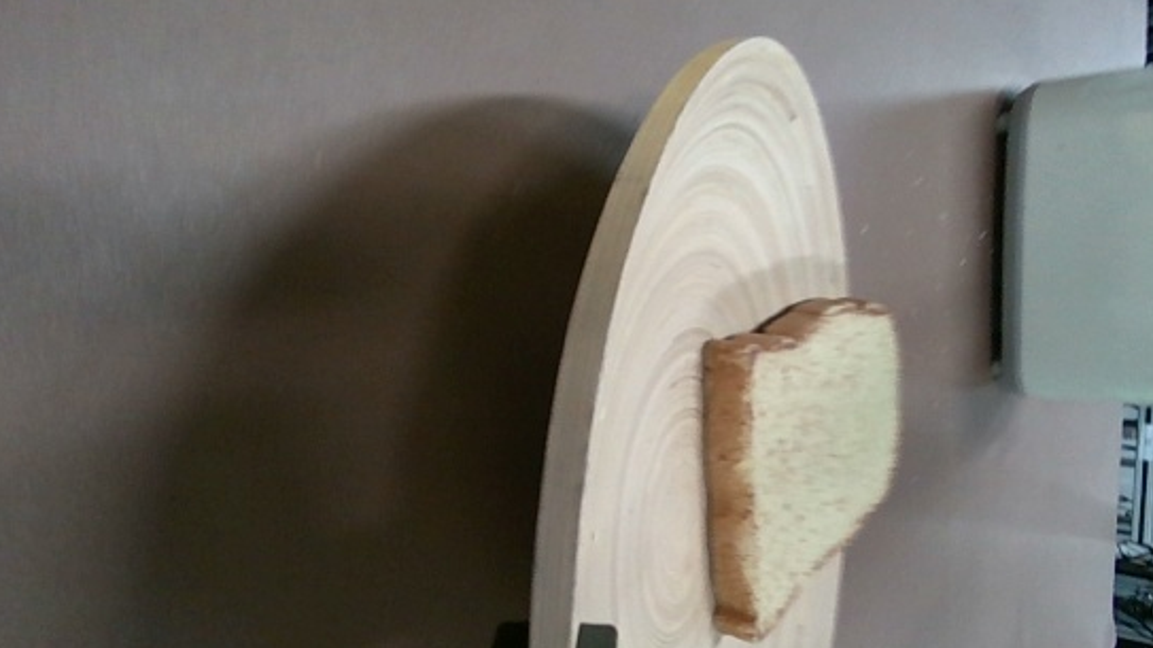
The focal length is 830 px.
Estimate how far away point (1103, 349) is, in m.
0.611
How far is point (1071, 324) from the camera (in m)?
0.621
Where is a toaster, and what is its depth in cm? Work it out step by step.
Position in the image: (1141, 228)
Opposite edges: (1130, 402), (1145, 67)
Span in the image = √((1145 - 1130)² + (402 - 67)²) = 335 px
True span ≈ 24.1 cm
Depth = focal length · true span / span in the image = 830 · 24.1 / 335 = 59.7 cm
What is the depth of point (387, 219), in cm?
21.8
